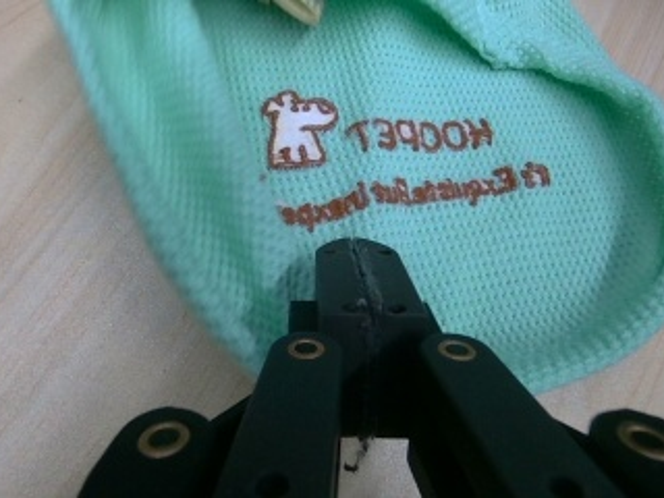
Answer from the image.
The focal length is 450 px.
1. How far is the point at 434,223 from where the picture was taken in cm?
10.2 cm
2. Tell me the distance from the viewpoint to the point at 198,148. Report lengths in cm.
9.5 cm
3. Along the viewing direction, how far away is the point at 426,108 in cm?
11.5 cm
4. What's the distance to the point at 602,252 from the camera position in cm?
11.0 cm
